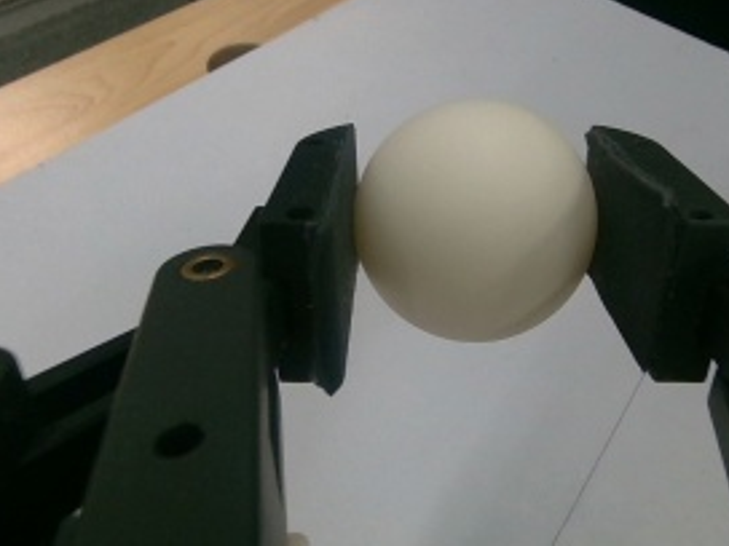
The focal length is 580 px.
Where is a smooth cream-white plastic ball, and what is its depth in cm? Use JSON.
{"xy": [475, 199], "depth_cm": 9.7}
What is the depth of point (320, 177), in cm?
9.3
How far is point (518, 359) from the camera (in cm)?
25.8
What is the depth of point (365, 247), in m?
0.10
